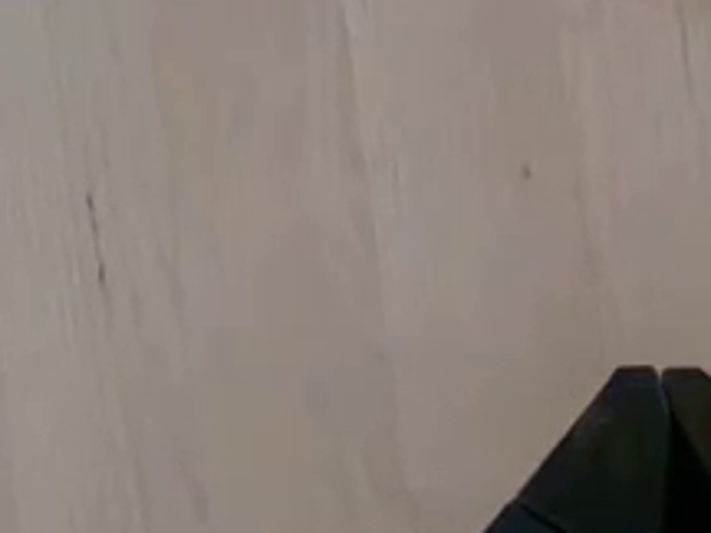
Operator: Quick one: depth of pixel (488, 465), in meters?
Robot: About 0.228 meters.
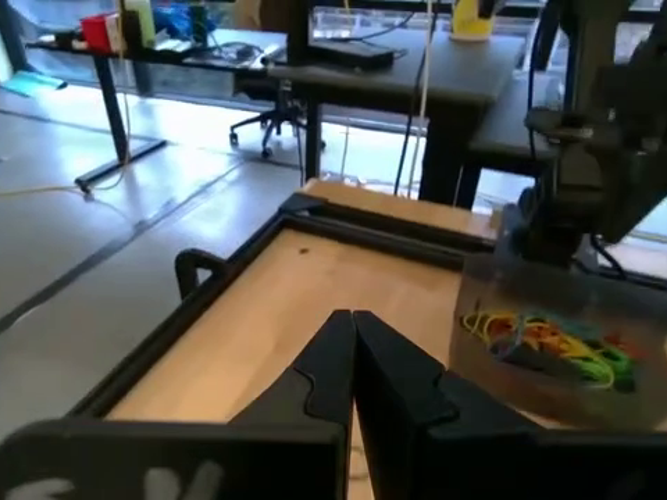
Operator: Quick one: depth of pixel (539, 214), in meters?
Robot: About 0.522 meters.
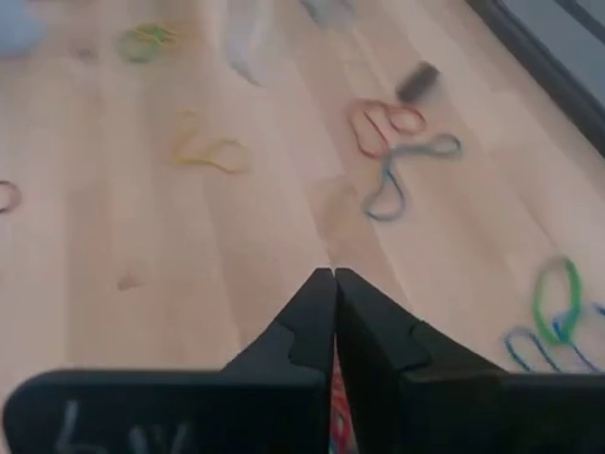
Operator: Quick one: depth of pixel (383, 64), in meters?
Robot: About 0.483 meters.
